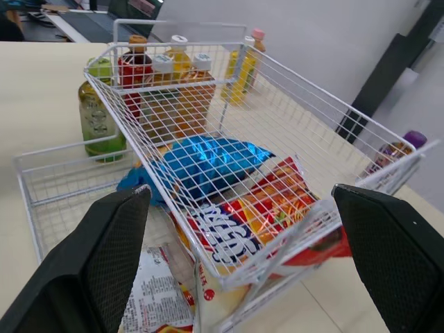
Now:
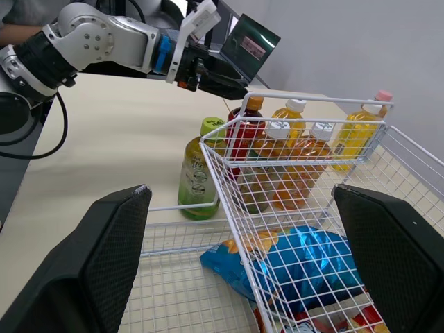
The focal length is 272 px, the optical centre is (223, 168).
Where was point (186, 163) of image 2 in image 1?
[82, 106]
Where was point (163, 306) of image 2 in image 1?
hidden
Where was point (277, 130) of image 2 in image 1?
[160, 63]
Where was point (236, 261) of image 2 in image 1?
[143, 173]
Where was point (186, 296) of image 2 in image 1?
hidden
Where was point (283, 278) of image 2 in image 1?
[182, 175]
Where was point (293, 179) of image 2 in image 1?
[186, 108]
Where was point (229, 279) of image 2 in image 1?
hidden
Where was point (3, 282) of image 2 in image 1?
out of view
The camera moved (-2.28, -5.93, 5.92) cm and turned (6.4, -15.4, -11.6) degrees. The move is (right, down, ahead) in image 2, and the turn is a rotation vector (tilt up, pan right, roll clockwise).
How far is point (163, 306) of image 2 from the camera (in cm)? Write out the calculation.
Same point in image 1: hidden, so can't triangulate
Depth by eye ~ 28.6 cm
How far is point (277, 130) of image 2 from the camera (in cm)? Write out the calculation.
Same point in image 1: (160, 63)
Lens distortion: small
Without the rotation = (160, 63) rotated by (-6.4, 15.4, 11.6) degrees = (253, 95)
Parallax in y = 95 - 130 = -35 px
Pixels from centre = 95 - 168 = -73 px
Depth = (focal length * move down - pixels from centre * move ahead) / parallax = (272 * (-5.93) - (-73) * 5.92) / (-35) = (-1612.96 - (-432.16)) / (-35) = -1180.8 / (-35) = 33.7 cm
